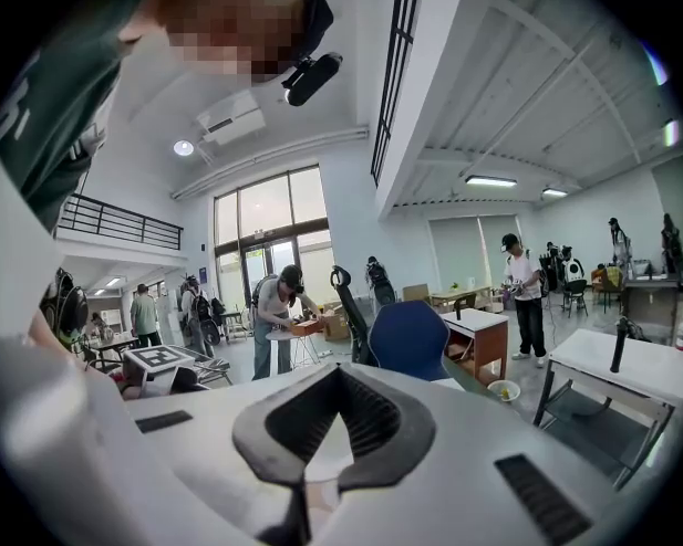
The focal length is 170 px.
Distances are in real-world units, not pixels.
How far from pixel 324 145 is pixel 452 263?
14.366 feet

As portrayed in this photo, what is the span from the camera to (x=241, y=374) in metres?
1.954

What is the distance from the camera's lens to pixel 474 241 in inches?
141.04

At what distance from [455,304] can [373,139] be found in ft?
13.337

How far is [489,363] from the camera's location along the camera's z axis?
992 mm

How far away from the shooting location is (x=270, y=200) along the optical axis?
164.10 inches

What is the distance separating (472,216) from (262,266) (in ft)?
18.384

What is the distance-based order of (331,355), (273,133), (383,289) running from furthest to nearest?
(273,133) → (383,289) → (331,355)

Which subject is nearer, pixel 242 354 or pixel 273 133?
pixel 242 354

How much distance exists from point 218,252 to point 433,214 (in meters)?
5.801

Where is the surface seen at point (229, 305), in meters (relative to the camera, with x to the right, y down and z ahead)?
(-3.110, 0.885, 4.089)

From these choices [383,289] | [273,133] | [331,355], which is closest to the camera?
[331,355]

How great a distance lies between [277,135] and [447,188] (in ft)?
14.224

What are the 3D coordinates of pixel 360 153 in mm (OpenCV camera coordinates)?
(478, -3104, 3790)

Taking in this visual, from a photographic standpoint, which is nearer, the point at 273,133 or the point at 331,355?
the point at 331,355

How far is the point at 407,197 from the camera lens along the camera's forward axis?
321.9 centimetres

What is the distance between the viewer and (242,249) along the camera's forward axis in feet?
13.578

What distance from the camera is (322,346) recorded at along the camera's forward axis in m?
2.635

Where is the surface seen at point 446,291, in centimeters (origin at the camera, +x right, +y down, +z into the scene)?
(245.2, 41.1, 349.8)

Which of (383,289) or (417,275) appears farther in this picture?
(417,275)

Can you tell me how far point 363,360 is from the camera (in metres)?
1.015

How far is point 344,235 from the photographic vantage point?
3.770m

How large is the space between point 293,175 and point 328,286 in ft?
10.488
